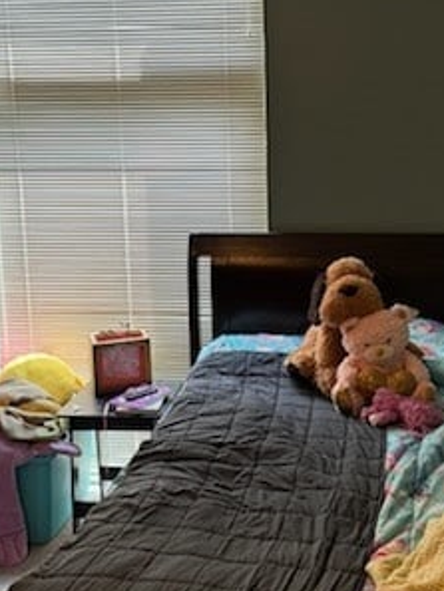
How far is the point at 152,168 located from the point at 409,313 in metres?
1.25

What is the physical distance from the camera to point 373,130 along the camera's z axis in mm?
3289

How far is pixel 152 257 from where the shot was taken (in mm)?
3636

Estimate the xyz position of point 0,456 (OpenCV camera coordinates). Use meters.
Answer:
(-0.71, 0.52, 3.05)

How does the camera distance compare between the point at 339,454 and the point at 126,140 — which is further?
the point at 126,140

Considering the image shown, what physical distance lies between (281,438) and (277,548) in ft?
1.93

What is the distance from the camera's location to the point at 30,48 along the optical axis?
3.55 metres

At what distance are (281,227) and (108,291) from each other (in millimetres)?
766

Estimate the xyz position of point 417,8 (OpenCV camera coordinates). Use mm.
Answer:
(697, -1026, 3170)

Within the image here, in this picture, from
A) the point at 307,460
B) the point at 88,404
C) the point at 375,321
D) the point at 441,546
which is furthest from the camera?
the point at 88,404

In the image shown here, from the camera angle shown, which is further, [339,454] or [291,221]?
[291,221]

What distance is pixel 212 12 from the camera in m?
3.38

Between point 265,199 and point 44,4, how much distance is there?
3.72ft

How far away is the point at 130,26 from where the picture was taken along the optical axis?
3454mm

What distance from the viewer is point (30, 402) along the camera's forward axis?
3.24 m

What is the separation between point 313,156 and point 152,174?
2.12 feet

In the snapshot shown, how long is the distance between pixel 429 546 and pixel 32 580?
749 mm

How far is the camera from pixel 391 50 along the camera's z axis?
3.22 metres

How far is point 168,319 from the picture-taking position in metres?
3.68

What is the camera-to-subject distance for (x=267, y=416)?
260 centimetres

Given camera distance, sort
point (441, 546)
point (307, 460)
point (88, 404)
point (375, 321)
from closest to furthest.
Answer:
point (441, 546), point (307, 460), point (375, 321), point (88, 404)

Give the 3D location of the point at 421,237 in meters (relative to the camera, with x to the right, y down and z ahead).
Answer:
(0.73, -0.21, 3.28)
